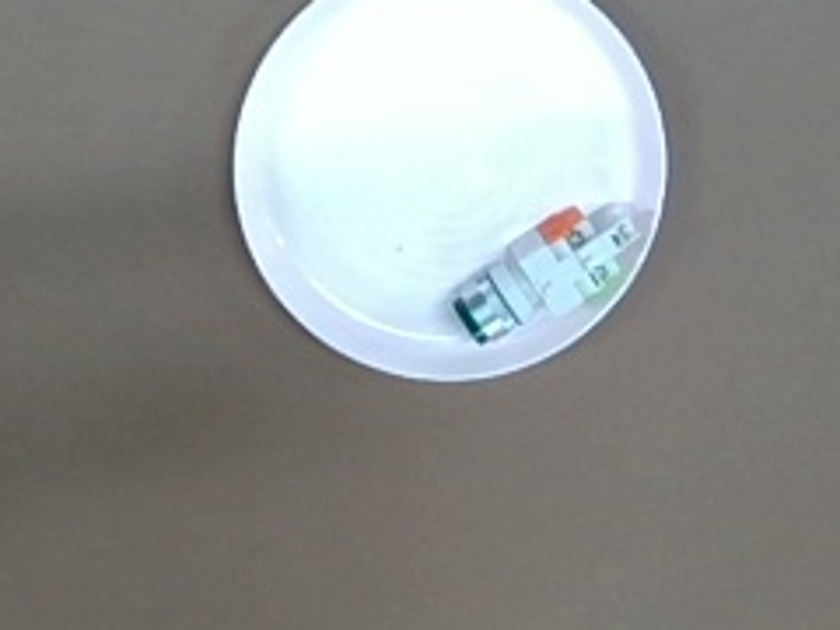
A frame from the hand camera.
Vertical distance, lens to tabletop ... 23 inches
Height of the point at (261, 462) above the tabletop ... 0 inches
